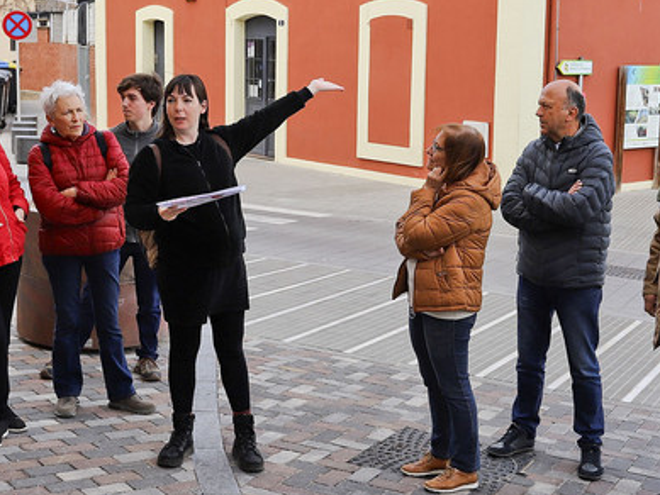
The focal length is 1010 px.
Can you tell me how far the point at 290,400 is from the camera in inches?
238

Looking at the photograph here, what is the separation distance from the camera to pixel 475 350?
7308mm

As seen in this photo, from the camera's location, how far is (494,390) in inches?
252

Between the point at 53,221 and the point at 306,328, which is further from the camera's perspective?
the point at 306,328

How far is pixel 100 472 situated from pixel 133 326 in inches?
78.9

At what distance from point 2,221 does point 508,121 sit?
11234mm

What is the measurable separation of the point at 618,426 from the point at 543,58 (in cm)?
1026

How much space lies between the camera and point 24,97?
28.9 meters

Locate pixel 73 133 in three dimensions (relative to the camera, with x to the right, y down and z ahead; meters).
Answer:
(-1.38, -0.62, 5.43)

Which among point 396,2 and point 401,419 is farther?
point 396,2

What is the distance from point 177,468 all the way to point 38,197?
5.27 feet

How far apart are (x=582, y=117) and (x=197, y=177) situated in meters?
1.89

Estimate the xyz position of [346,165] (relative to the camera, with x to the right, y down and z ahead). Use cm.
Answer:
(31, -150, 1827)

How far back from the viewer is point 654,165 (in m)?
17.1

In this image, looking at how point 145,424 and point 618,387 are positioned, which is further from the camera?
point 618,387

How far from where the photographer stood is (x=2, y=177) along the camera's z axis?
16.9ft

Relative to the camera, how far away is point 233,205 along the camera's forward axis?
15.9ft

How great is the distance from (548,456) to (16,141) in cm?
1410

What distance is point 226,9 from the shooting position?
20.6 metres

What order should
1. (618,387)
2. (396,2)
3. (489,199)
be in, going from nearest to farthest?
1. (489,199)
2. (618,387)
3. (396,2)

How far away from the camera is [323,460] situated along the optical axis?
5.13 metres

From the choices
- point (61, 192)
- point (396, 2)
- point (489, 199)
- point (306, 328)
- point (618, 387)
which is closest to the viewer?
point (489, 199)

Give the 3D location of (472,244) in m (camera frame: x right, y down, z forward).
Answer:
(0.64, -0.01, 4.57)
